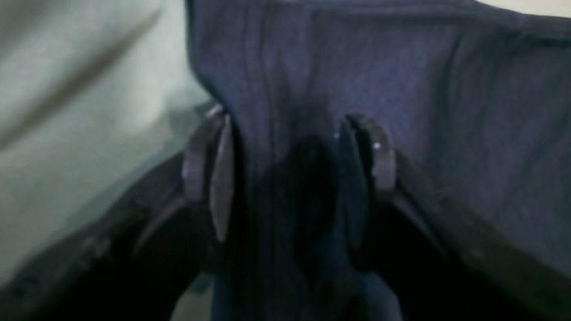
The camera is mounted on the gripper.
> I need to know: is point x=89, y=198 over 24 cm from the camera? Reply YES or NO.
NO
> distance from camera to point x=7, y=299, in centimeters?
5.4 cm
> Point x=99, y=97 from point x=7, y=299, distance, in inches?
3.1 in
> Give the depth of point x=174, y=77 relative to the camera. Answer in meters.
0.121 m
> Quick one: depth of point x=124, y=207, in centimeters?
7.5 cm
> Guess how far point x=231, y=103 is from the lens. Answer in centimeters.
11.6 cm
